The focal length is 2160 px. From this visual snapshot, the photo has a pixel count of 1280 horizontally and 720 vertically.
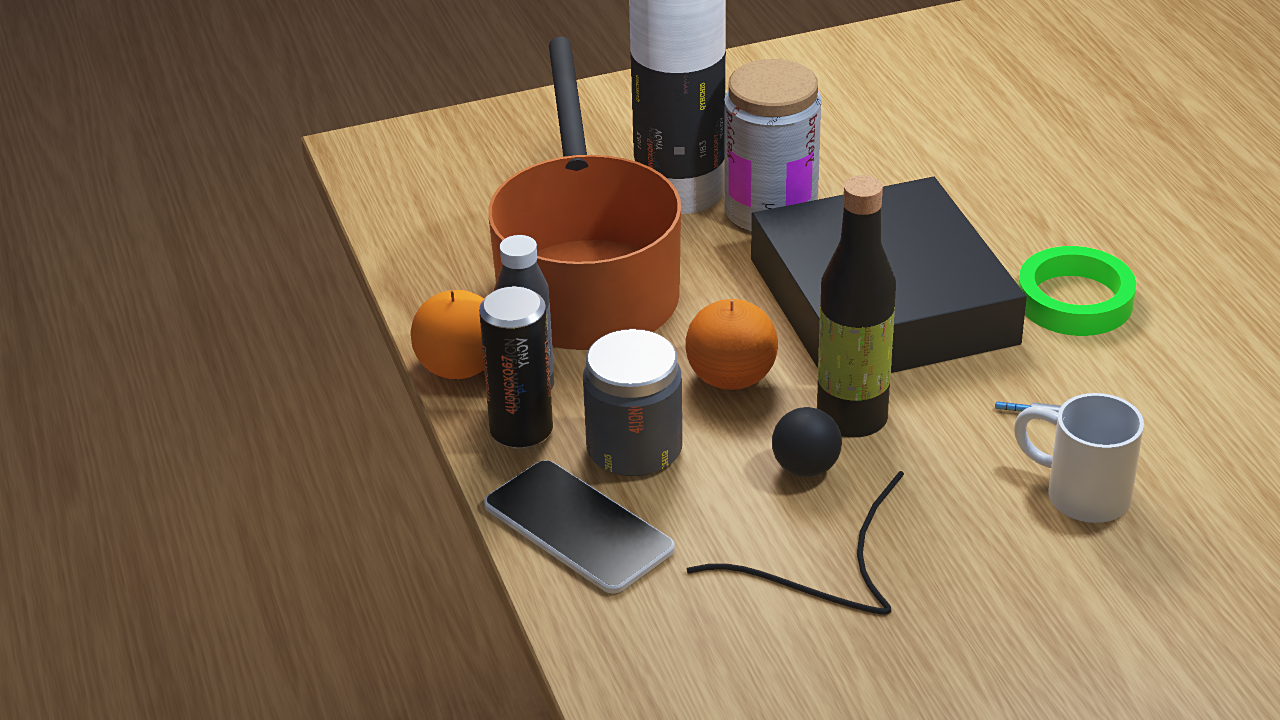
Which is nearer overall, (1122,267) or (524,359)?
(524,359)

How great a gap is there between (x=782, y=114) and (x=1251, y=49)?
62.0 centimetres

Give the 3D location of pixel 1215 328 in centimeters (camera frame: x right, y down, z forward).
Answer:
(50.6, -2.8, 190.2)

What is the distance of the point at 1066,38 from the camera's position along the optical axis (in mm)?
2301

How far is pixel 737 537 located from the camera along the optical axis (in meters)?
1.706

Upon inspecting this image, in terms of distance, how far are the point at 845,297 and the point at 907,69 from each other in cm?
61.3

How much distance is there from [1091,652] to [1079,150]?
0.686m

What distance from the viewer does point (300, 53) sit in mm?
4090

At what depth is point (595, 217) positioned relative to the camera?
2008 millimetres

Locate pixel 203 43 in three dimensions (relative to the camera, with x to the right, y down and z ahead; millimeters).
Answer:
(-833, -604, 4128)

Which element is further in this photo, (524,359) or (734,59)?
(734,59)

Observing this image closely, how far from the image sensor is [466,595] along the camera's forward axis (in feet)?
9.637

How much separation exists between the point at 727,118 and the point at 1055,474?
1.574 feet

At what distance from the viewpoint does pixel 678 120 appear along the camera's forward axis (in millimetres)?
1995

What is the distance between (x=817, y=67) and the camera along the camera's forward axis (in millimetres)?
2266

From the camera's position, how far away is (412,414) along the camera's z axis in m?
3.242

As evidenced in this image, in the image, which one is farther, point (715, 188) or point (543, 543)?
point (715, 188)
